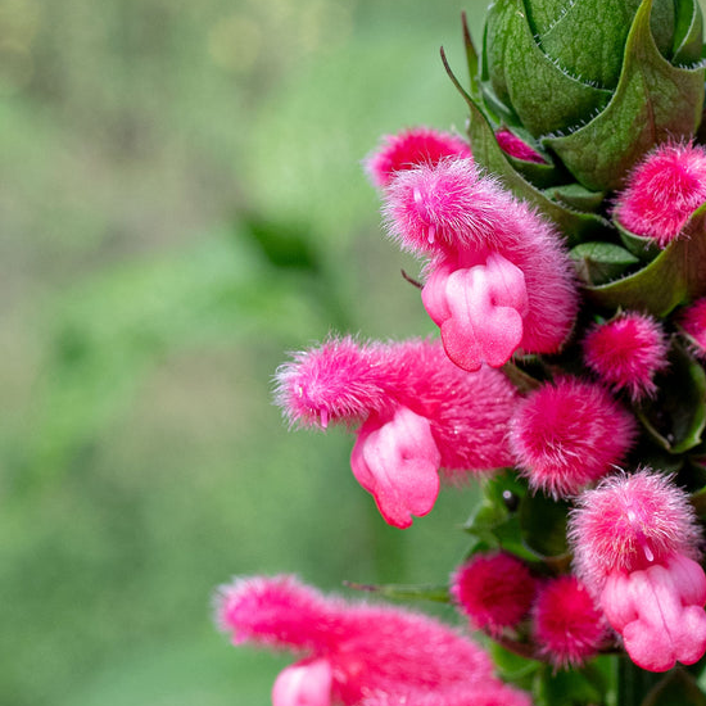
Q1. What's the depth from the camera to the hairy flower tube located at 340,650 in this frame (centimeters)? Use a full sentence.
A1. The hairy flower tube located at 340,650 has a depth from the camera of 22.2 cm.

